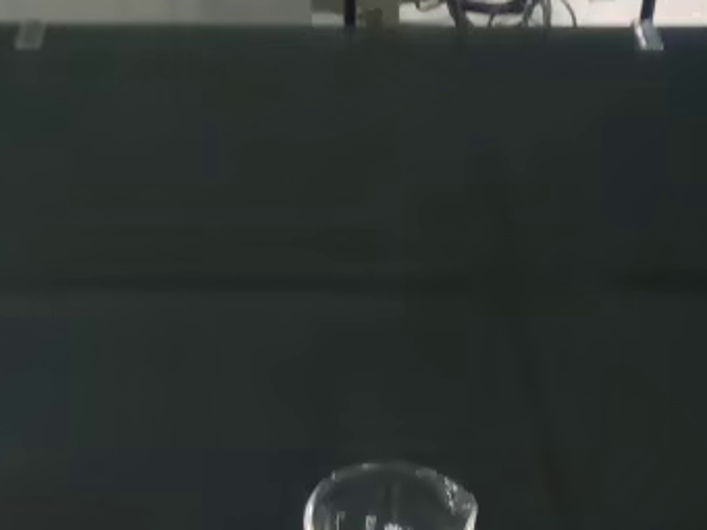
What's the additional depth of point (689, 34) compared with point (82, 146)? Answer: 16.5 centimetres
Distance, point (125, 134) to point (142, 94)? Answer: 5.5 centimetres
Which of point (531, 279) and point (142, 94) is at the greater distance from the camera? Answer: Point (142, 94)
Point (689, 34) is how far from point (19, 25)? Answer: 53.9 centimetres
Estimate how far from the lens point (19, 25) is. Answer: 100.9 centimetres
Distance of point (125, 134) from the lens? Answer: 89.5 centimetres
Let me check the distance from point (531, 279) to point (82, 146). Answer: 32.6 centimetres
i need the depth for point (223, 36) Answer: 101.2 centimetres
